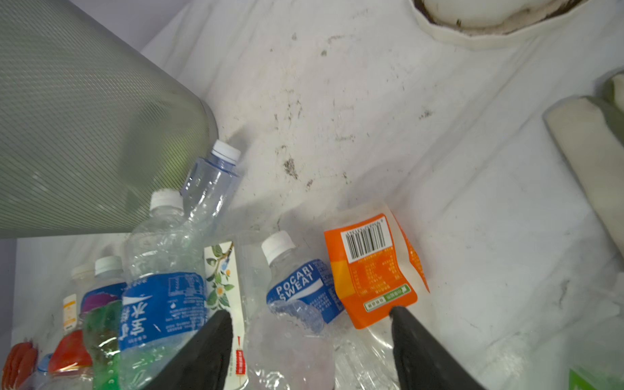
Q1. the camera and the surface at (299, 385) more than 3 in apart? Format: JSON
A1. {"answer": true}

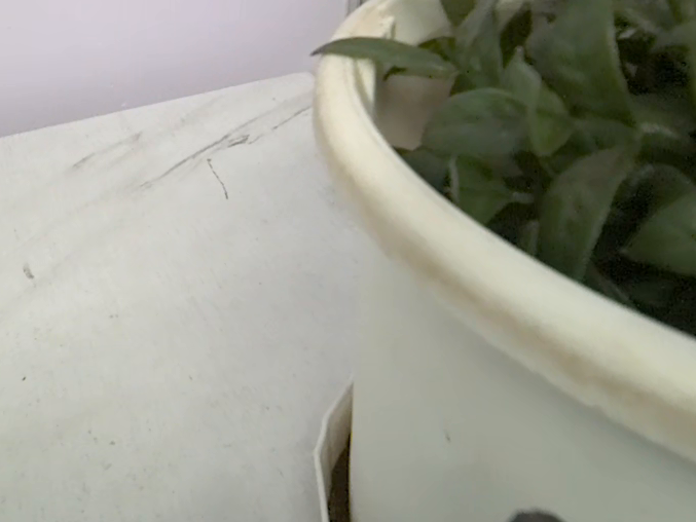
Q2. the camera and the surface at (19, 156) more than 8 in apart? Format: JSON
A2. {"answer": true}

